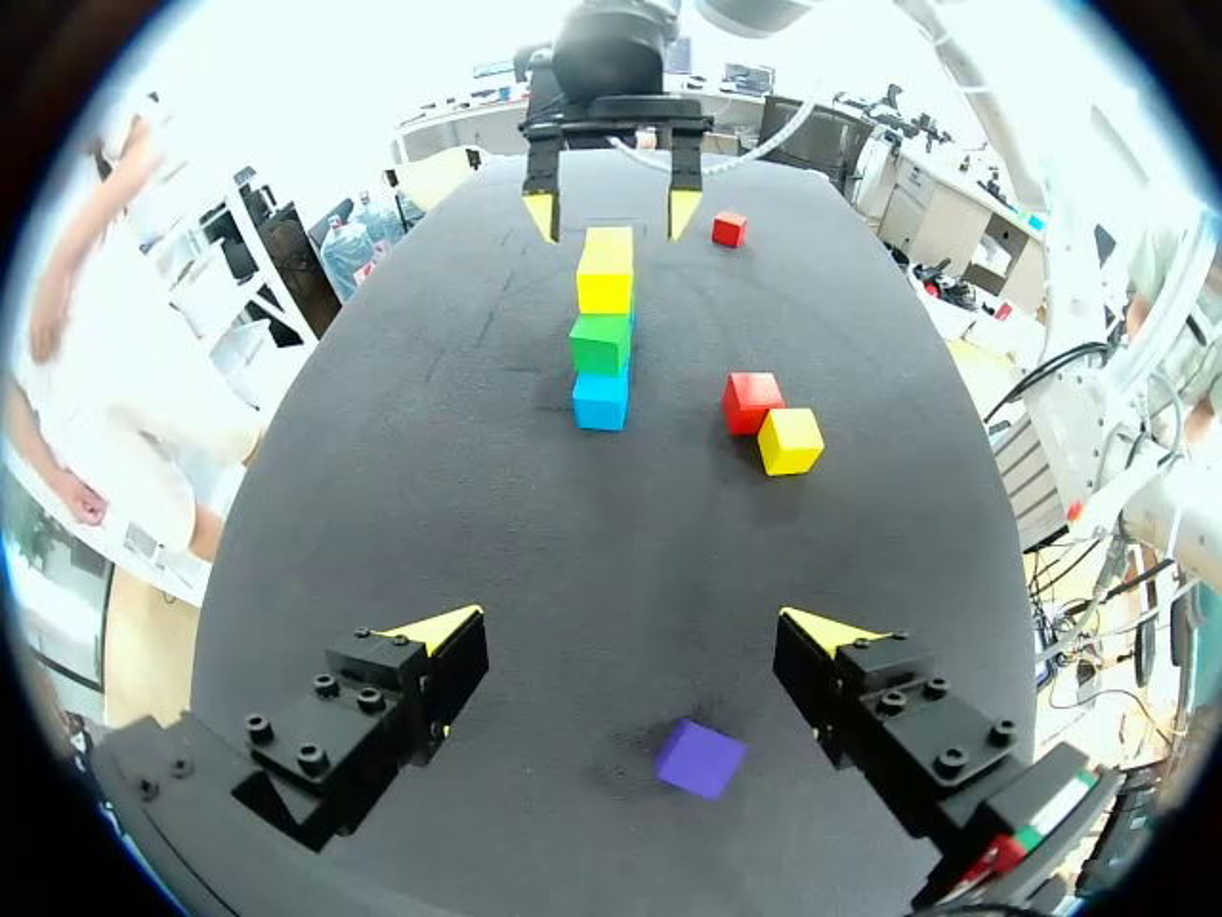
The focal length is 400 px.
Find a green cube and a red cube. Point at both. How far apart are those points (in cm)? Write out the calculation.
Green cube: at (600, 339), depth ≈ 22.3 cm
Red cube: at (753, 392), depth ≈ 24.1 cm
Gap across the image ≈ 9.8 cm
Depth gap = 24.1 - 22.3 = 1.8 cm
Straight-line distance = sqrt(gap across the image^2 + depth gap^2) = sqrt(9.8^2 + 1.8^2) = 10.0 cm
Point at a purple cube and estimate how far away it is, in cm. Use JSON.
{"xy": [697, 759], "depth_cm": 13.9}
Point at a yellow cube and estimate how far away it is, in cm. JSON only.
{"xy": [791, 440], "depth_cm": 22.2}
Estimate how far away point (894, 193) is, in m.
1.382
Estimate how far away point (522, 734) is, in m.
0.168
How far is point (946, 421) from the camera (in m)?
0.269
